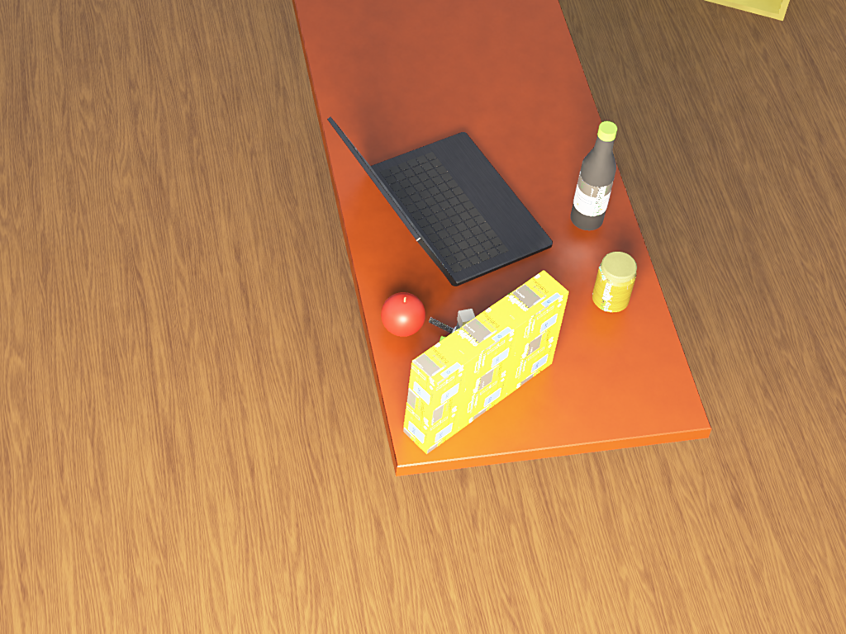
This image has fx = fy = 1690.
depth check: the spot at column 648, row 237 vs the bottle at column 595, row 181, which is farther
Reply in plain English. The spot at column 648, row 237 is more distant.
What's the as-the-crow-flies distance from the bottle at column 595, row 181 to the cube at column 465, row 316? Reply in plain English. Looks like 0.37 m.
Based on this photo, what's the distance between the laptop at column 456, row 206 and the spot at column 522, row 301? Reply in plain English. About 0.41 m apart.
What distance is the box at column 483, row 361 from the camera at? Reply in plain English. About 2.62 m from the camera.
The cube at column 465, row 316 — depth? Reply in plain English. It's roughly 2.74 m from the lens.
